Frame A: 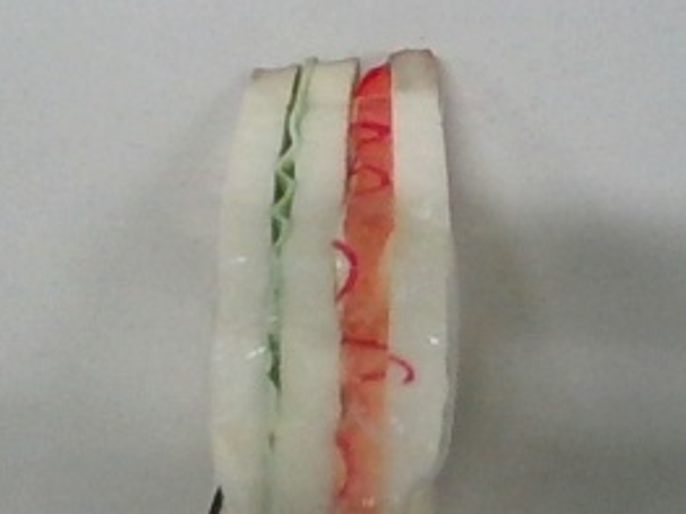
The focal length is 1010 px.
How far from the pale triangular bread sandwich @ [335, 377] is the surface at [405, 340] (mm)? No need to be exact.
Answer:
16
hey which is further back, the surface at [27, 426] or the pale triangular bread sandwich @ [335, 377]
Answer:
surface at [27, 426]
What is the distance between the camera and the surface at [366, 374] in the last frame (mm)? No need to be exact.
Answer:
196
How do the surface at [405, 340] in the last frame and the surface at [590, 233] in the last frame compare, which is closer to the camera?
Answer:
surface at [405, 340] in the last frame
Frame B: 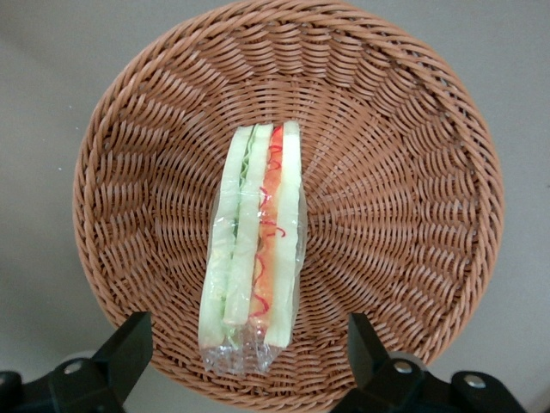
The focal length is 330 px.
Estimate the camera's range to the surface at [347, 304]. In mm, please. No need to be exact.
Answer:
282
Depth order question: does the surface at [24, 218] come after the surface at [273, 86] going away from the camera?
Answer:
yes
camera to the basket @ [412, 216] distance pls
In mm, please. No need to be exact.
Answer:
263
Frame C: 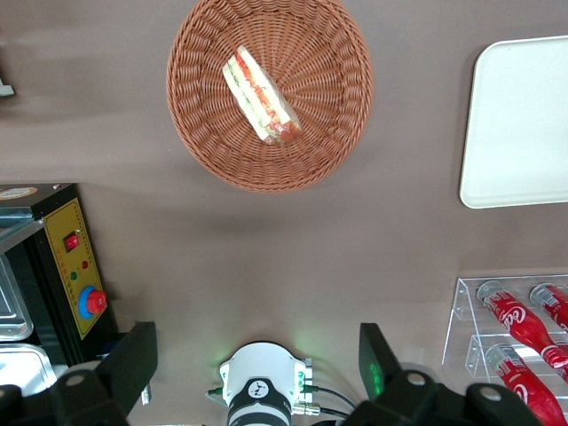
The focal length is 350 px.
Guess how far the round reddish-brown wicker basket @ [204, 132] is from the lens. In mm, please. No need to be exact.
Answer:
537
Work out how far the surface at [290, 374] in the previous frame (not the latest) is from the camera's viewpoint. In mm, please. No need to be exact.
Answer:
270
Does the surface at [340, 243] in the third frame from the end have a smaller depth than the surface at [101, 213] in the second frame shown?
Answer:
yes
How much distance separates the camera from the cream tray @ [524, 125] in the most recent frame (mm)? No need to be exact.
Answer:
557
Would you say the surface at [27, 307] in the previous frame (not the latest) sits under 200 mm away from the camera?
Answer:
no
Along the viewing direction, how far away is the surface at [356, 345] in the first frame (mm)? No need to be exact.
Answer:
198
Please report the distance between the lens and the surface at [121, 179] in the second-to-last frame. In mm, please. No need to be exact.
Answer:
246
